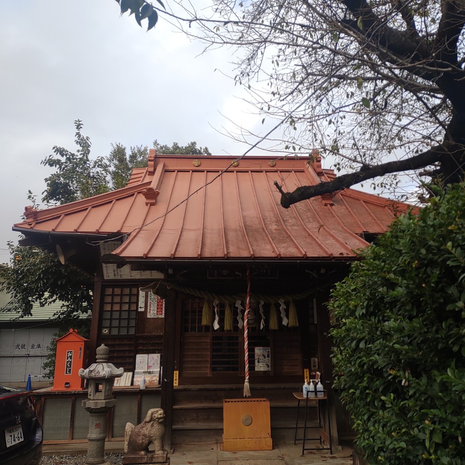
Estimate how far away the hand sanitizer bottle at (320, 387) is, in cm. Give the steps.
Opposite edges: (318, 379), (320, 397)
True size ≈ 32.6 cm
Apparent size = √((320 - 318)² + (397 - 379)²) = 18 px
Focal length ≈ 370 px
Distance from the camera = focal length × true size / apparent size = 370 × 32.6 / 18 = 670.1 cm
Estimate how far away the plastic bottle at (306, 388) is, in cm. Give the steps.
Opposite edges: (306, 379), (305, 397)
True size ≈ 32.9 cm
Apparent size = √((306 - 305)² + (397 - 379)²) = 18 px
Distance from the camera = focal length × true size / apparent size = 370 × 32.9 / 18 = 676.3 cm
